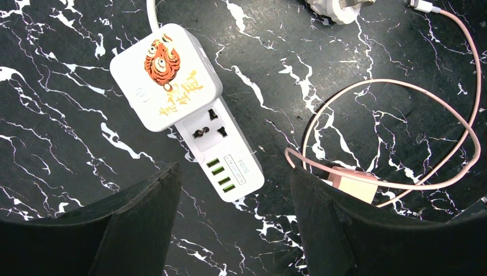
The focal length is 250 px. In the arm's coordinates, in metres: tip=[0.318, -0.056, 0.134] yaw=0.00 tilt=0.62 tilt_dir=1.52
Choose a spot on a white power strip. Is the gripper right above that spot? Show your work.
White power strip: pixel (163, 72)
Going straight down, the gripper lands at: (232, 135)
Error right in the picture ≈ -0.046 m
Error up in the picture ≈ 0.057 m
Picture right, in the arm's axes = (cos(yaw), sin(yaw)) = (cos(0.00), sin(0.00)) = (1.000, 0.000)
Picture up, in the arm's axes = (-sin(yaw), cos(yaw)) = (0.000, 1.000)
Move = error right × picture right + error up × picture up = -0.046 × (1.000, 0.000) + 0.057 × (0.000, 1.000) = (-0.046, 0.057) m
New position = tip + move = (0.318, -0.056) + (-0.046, 0.057) = (0.272, 0.001) m
Length of the move = √((-0.046)² + 0.057²) = 0.073 m
Lined up (within 0.02 m)? 0.073 ≥ 0.02, so no
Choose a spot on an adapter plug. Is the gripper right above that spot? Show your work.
Adapter plug: pixel (362, 190)
Going straight down, the gripper lands at: (232, 135)
Error right in the picture ≈ 0.134 m
Error up in the picture ≈ -0.060 m
Picture right, in the arm's axes = (cos(yaw), sin(yaw)) = (cos(0.00), sin(0.00)) = (1.000, 0.000)
Picture up, in the arm's axes = (-sin(yaw), cos(yaw)) = (0.000, 1.000)
Move = error right × picture right + error up × picture up = 0.134 × (1.000, 0.000) + (-0.060) × (0.000, 1.000) = (0.134, -0.060) m
New position = tip + move = (0.318, -0.056) + (0.134, -0.060) = (0.452, -0.116) m
Length of the move = √(0.134² + (-0.060)²) = 0.147 m
Lined up (within 0.02 m)? 0.147 ≥ 0.02, so no
